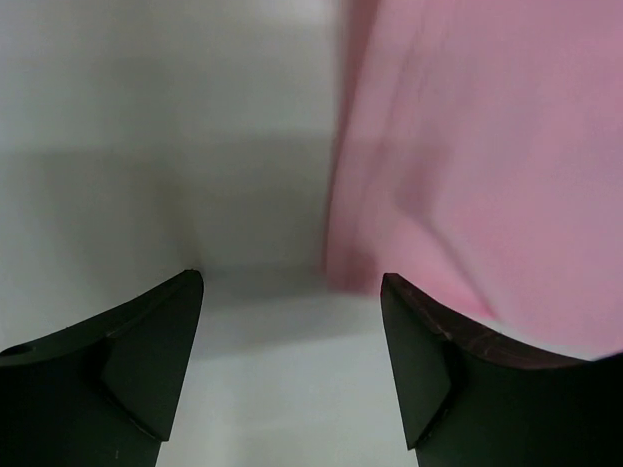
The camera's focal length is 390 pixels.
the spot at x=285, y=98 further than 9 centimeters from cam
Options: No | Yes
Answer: Yes
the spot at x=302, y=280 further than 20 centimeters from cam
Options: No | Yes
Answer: No
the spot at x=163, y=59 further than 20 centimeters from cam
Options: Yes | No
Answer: No
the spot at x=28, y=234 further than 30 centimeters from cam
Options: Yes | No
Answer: No
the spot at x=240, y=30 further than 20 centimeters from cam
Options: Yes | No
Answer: No
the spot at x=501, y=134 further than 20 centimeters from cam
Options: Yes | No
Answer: No
